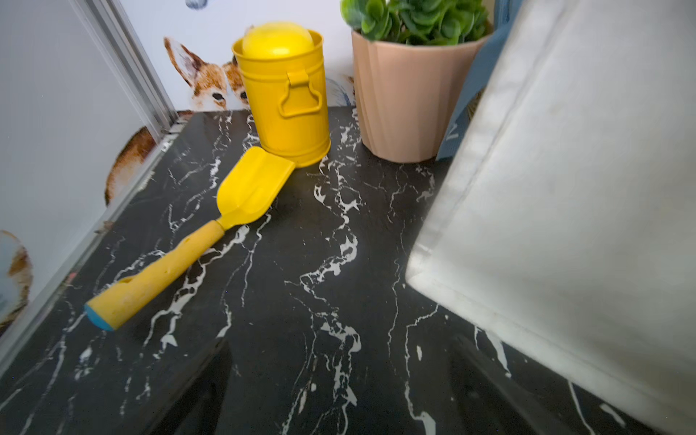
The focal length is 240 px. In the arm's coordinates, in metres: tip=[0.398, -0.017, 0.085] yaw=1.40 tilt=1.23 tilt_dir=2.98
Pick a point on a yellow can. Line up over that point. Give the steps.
Yellow can: pixel (284, 94)
Spot straight below the gripper: (343, 391)
Error right in the picture ≈ -0.054 m
Error up in the picture ≈ 0.206 m
Picture right, in the arm's axes = (cos(yaw), sin(yaw)) = (cos(1.40), sin(1.40)) = (0.170, 0.985)
Picture up, in the arm's axes = (-sin(yaw), cos(yaw)) = (-0.985, 0.170)
Move = error right × picture right + error up × picture up = -0.054 × (0.170, 0.985) + 0.206 × (-0.985, 0.170) = (-0.212, -0.018) m
Goal = tip + move = (0.398, -0.017) + (-0.212, -0.018) = (0.186, -0.035) m
Distance to move = √((-0.212)² + (-0.018)²) = 0.213 m
Lined up already (within 0.02 m)? 0.213 ≥ 0.02, so no
